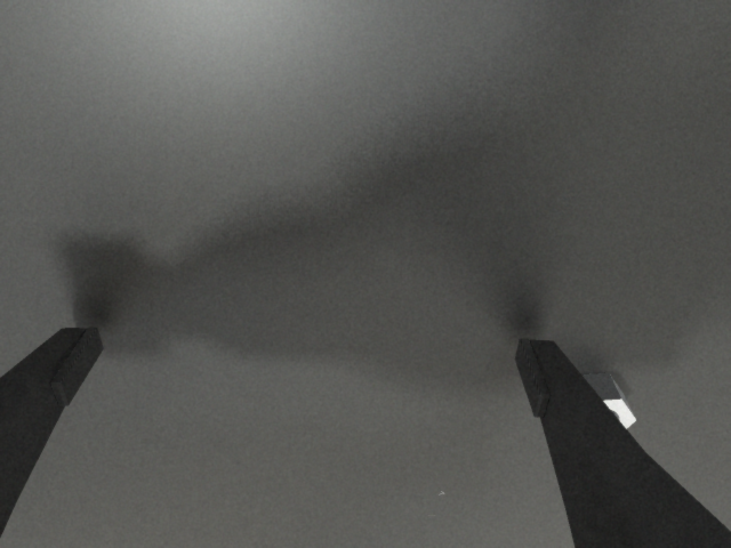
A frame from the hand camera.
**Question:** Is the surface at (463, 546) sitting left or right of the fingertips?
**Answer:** Relative to the end effector, the surface at (463, 546) falls on the right.

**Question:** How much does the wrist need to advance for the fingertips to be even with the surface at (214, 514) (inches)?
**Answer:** The along-axis distance from the fingertips to the surface at (214, 514) works out to 0.3 inches.

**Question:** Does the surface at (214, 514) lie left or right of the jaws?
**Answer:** To reach the surface at (214, 514), the hand has to go left.

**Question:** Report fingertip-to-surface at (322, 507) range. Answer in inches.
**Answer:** The gap between the jaw tips and the surface at (322, 507) is about 2.8 inches.

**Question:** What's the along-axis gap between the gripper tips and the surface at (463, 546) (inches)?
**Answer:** Projected onto the approach axis, the distance from the fingertips to the surface at (463, 546) comes to 0.4 inches.

